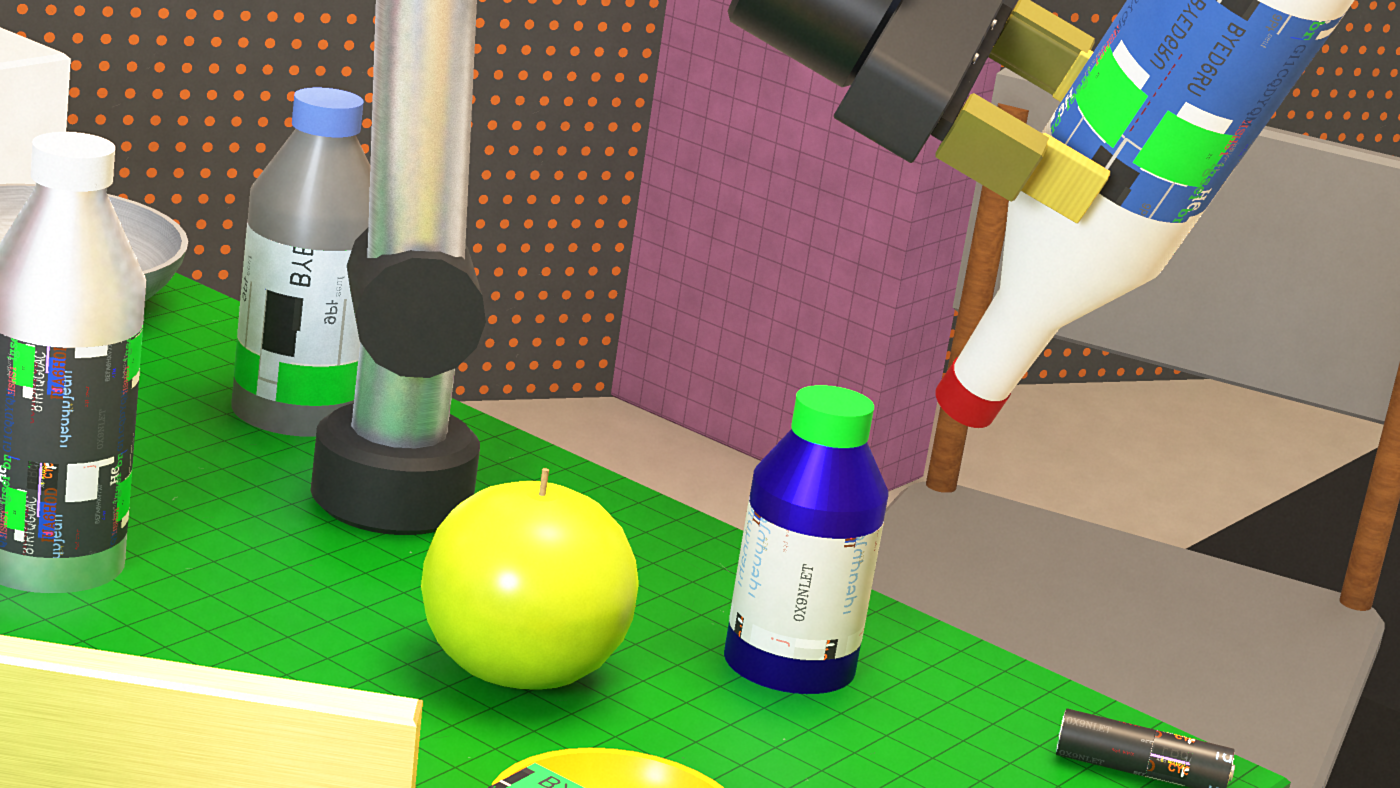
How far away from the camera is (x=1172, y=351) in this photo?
242.6 centimetres

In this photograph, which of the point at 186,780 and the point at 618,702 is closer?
the point at 186,780

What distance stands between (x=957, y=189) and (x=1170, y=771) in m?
2.54

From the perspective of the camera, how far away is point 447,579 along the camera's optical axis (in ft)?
3.37

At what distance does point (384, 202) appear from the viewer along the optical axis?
3.704 feet

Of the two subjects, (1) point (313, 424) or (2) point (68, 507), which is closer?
(2) point (68, 507)

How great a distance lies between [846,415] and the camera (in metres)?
1.06

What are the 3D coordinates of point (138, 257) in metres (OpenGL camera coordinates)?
(-0.277, 0.067, -1.383)

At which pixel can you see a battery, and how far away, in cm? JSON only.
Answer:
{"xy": [1144, 751], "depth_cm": 105.5}

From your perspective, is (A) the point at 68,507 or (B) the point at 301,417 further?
(B) the point at 301,417

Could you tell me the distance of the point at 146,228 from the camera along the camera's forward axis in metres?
1.39

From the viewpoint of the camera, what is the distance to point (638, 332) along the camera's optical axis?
3811 millimetres

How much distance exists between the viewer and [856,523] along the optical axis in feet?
3.49

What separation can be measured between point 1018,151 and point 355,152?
29.1cm

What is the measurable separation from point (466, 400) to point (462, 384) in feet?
0.08

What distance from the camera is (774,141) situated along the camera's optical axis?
11.818 feet

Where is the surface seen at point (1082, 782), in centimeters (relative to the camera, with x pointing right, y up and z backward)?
(14.4, -14.6, -105.4)

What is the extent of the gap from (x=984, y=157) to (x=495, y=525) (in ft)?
0.88
